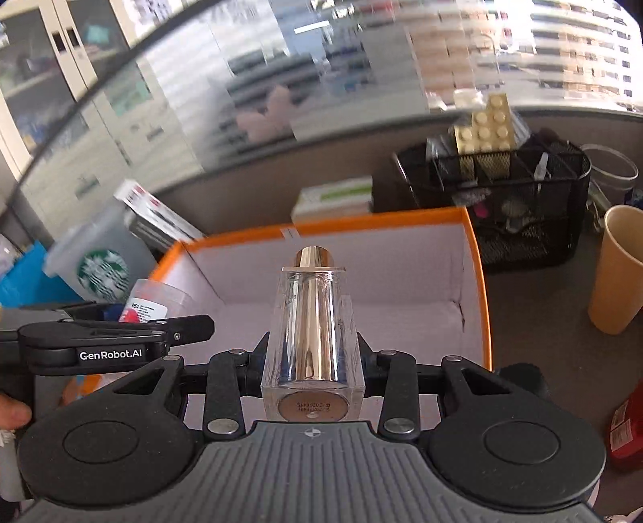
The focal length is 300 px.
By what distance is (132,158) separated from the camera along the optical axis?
1.309 feet

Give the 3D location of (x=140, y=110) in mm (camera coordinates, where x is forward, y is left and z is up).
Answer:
(336, 241, 224)

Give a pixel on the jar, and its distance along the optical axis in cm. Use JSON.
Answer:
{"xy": [155, 304], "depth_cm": 19.6}

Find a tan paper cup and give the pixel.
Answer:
(619, 266)

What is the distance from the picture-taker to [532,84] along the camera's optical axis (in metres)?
0.215

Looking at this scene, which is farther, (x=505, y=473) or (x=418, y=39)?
(x=418, y=39)

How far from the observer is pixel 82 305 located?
0.200 metres

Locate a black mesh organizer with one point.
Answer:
[519, 201]

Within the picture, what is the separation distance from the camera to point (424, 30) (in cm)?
21.7

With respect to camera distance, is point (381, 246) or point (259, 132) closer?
point (381, 246)

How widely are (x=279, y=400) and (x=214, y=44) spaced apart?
363 millimetres

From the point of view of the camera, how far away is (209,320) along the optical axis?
0.201 metres

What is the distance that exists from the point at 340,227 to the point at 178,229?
0.877 ft

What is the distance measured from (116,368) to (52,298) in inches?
20.94

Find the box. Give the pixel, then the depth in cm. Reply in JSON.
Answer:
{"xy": [478, 282], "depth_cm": 15.3}

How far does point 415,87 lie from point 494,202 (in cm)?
15.0

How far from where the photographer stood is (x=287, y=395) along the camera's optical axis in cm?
8.5

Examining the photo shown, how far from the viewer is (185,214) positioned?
448 millimetres

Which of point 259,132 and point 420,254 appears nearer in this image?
point 420,254

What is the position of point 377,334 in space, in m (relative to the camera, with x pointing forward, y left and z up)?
(0.266, -0.062, -0.061)

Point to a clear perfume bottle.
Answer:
[314, 322]

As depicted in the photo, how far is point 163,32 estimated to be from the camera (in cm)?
25.2
